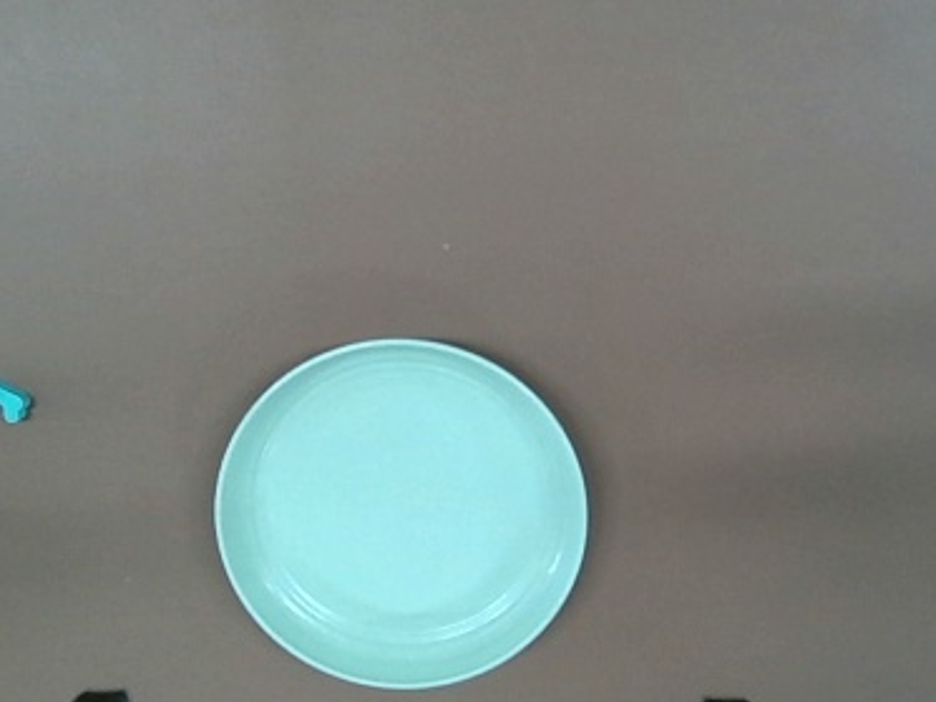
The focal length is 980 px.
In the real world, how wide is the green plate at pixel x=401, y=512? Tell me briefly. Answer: The green plate at pixel x=401, y=512 is roughly 7.9 inches across.
